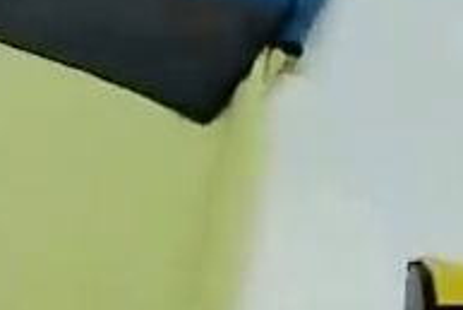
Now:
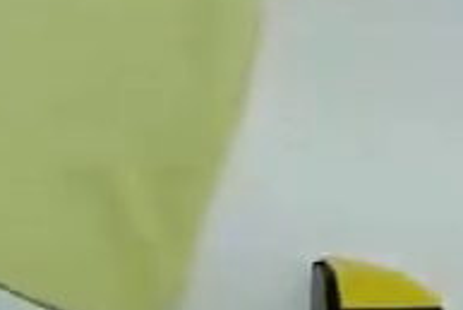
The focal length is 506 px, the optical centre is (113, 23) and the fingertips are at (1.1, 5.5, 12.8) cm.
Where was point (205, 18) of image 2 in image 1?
[197, 265]
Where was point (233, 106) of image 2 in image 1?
out of view
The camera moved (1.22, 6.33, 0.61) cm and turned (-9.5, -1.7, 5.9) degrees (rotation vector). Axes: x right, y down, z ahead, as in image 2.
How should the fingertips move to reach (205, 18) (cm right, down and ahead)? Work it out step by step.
Match in image 1: (197, 265)
Lens distortion: too large to triangulate
Depth by eye ≈ 18.8 cm
Right of the camera = (x - centre x) × depth / focal length = (205 - 113) × 18.8 / 506 = 3.4 cm
Down from the camera = (y - centre y) × depth / focal length = (18 - 23) × 18.8 / 506 = -0.2 cm
From the fingertips = (right, down, depth) - fingertips = (3.4, -0.2, 18.8) - (1.1, 5.5, 12.8) = (2.3, -5.7, 6.0) cm
Is that point where the fingertips would close? no
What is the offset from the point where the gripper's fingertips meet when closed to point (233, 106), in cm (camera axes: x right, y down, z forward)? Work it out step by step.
Match in image 1: out of view, so can't triangulate
Depth by eye ≈ 15.8 cm
Right of the camera ≈ 3.9 cm
Down from the camera ≈ 2.7 cm
From the fingertips = (right, down, depth) - fingertips = (3.9, 2.7, 15.8) - (1.1, 5.5, 12.8) = (2.8, -2.8, 3.0) cm
Is that point where the fingertips would close? no
